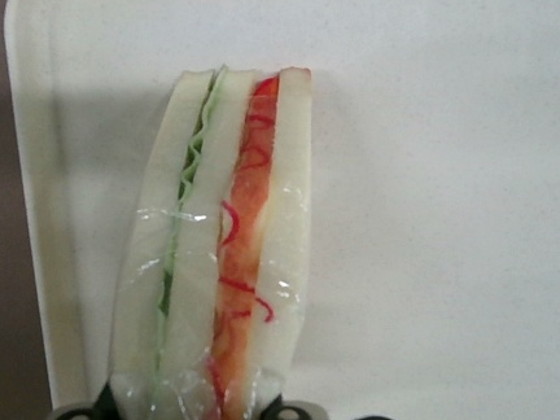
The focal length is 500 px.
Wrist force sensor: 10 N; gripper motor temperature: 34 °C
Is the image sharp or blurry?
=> Blurry
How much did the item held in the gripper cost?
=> Can't tell from the photo.
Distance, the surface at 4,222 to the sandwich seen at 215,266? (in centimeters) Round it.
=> Going straight from the surface at 4,222 to the sandwich seen at 215,266 covers 12 centimeters.
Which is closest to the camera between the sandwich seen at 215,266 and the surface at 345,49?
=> For the sandwich seen at 215,266 versus the surface at 345,49, closer to the camera is the sandwich seen at 215,266.
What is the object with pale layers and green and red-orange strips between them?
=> A wrapped sandwich
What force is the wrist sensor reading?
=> 10 N
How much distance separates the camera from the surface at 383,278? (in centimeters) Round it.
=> The scene depth at the surface at 383,278 is 21 centimeters.
